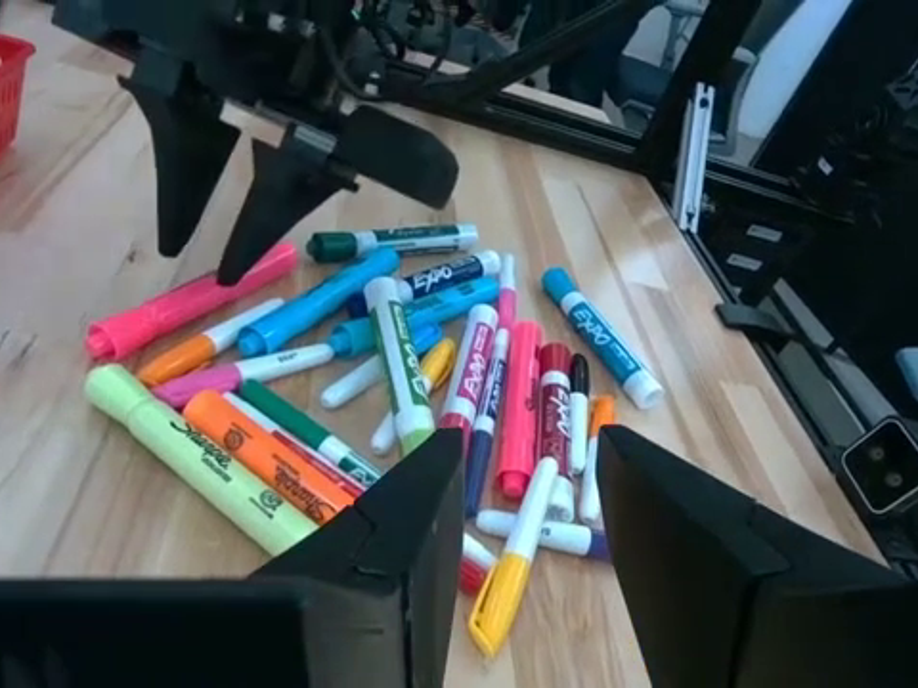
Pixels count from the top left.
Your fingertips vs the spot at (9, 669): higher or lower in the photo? In the photo, the fingertips appear higher than the spot at (9, 669).
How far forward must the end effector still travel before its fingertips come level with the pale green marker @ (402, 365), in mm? Along the gripper's pointing direction, the pale green marker @ (402, 365) lies ahead of the fingertips by 172 mm.
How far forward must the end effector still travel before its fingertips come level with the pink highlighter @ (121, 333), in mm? Along the gripper's pointing direction, the pink highlighter @ (121, 333) lies ahead of the fingertips by 156 mm.
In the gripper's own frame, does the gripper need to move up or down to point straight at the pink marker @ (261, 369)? In the gripper frame, pointing straight at the pink marker @ (261, 369) requires the gripper to move down.
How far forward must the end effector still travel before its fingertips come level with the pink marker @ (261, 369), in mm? Along the gripper's pointing direction, the pink marker @ (261, 369) lies ahead of the fingertips by 167 mm.
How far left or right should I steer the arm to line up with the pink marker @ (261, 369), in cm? Laterally, the pink marker @ (261, 369) lies away from the gripper tips by 11 cm to the left.
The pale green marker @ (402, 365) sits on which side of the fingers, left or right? To bring the tool in line with the pale green marker @ (402, 365), nudge it left.
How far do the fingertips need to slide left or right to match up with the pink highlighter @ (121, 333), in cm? Lining my fingers up with the pink highlighter @ (121, 333) takes a sideways move of 17 cm to the left.
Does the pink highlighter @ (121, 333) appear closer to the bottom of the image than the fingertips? No.
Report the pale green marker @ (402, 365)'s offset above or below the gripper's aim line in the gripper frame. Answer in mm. The gripper's vertical error to the pale green marker @ (402, 365), expressed in its own frame, is 50 mm down.
